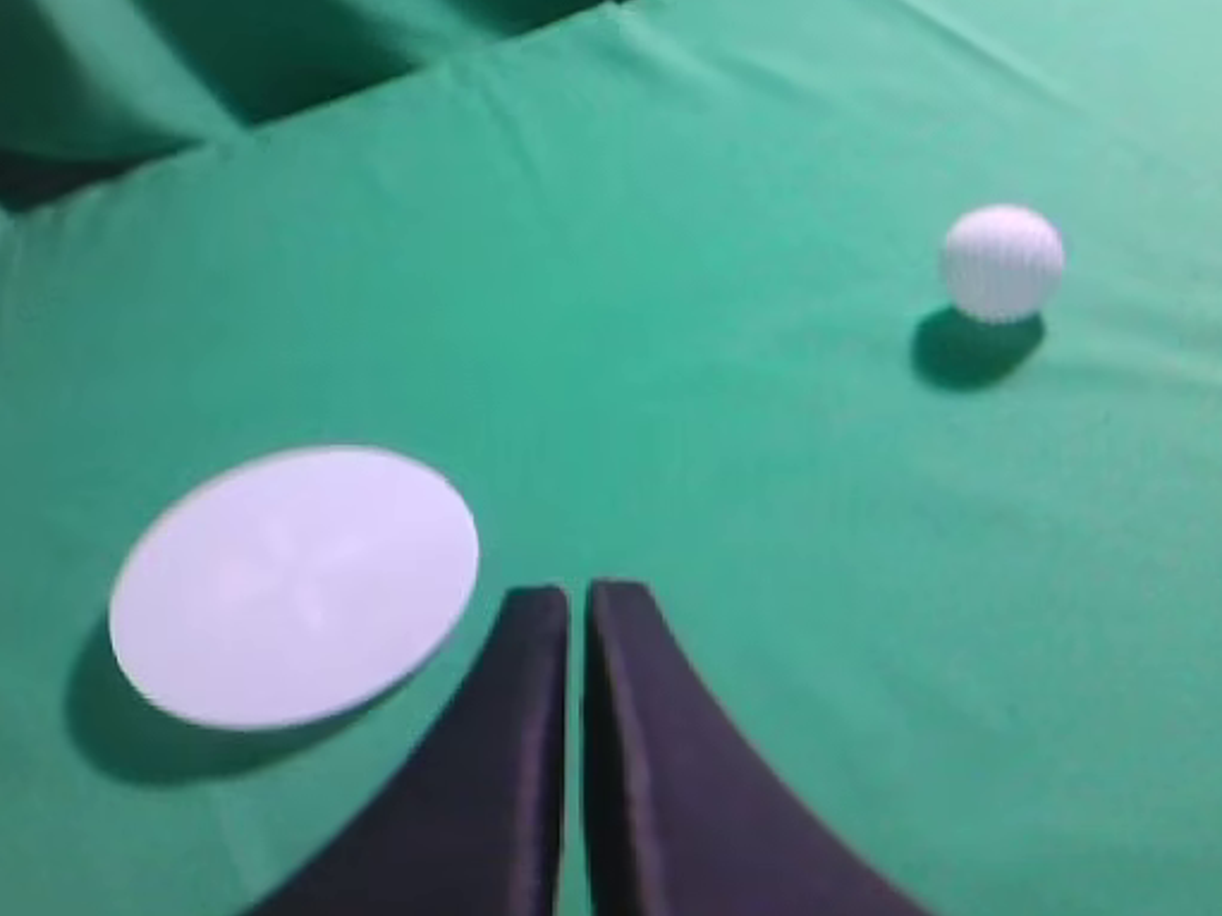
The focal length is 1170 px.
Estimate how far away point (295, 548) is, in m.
0.396
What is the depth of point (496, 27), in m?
0.759
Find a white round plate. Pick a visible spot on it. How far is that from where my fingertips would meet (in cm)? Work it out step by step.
Where the fingertips would meet: pixel (582, 672), depth ≈ 12.0 cm
White round plate: pixel (292, 584), depth ≈ 38.3 cm
Forward = object depth − fingertip depth = 38.3 − 12.0 = 26.3 cm
Right of the fingertips ≈ -8.9 cm
Down from the fingertips ≈ 4.0 cm
Straight-line distance = √(forward² + right² + down²) = √(26.3² + (-8.9)² + 4.0²) = 28.1 cm
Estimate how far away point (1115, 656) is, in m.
0.301
